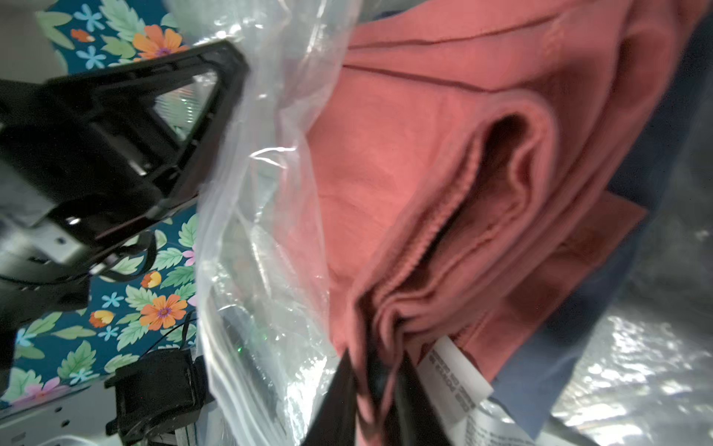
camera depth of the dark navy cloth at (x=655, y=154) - 8.3cm
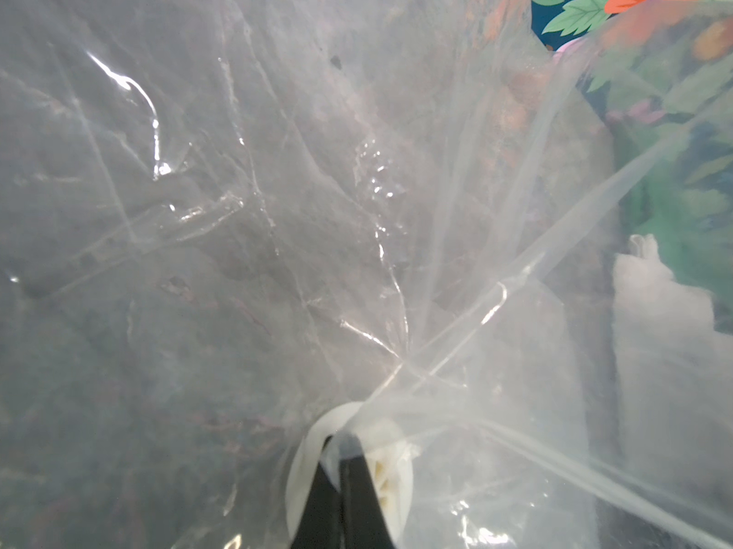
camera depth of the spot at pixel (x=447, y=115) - 20.4cm
